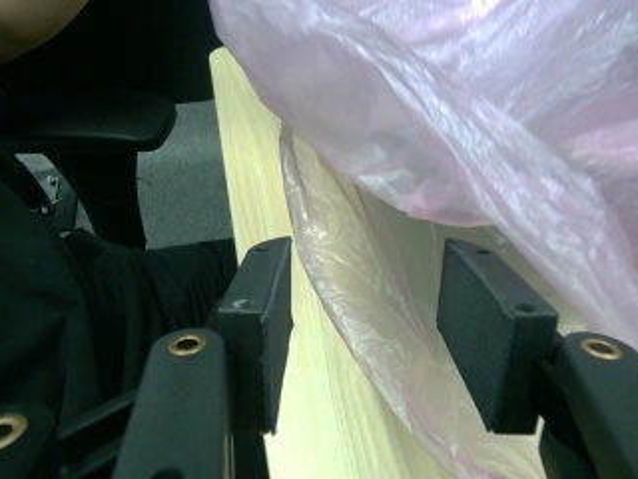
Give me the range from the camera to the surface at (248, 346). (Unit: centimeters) 7.3
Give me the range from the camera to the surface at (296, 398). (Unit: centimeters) 28.7
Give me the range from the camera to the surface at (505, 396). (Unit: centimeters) 7.5
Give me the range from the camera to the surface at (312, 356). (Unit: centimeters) 30.5
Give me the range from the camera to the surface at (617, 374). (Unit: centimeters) 6.2
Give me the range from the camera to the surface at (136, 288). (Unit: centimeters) 40.8
